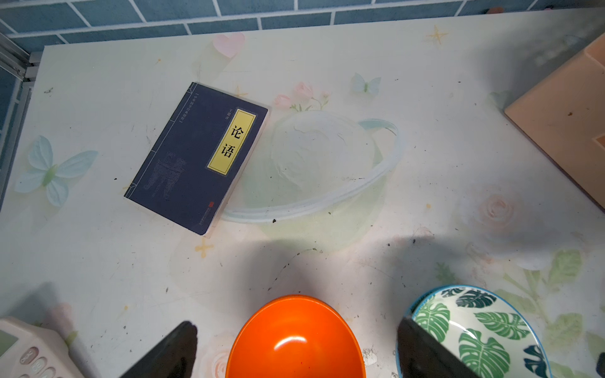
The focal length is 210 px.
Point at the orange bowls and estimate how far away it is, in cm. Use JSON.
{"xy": [294, 340], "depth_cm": 22.8}
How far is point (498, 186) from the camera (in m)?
0.278
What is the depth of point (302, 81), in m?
0.320
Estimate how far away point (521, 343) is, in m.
0.200
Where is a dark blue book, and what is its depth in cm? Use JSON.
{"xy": [197, 156], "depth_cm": 28.7}
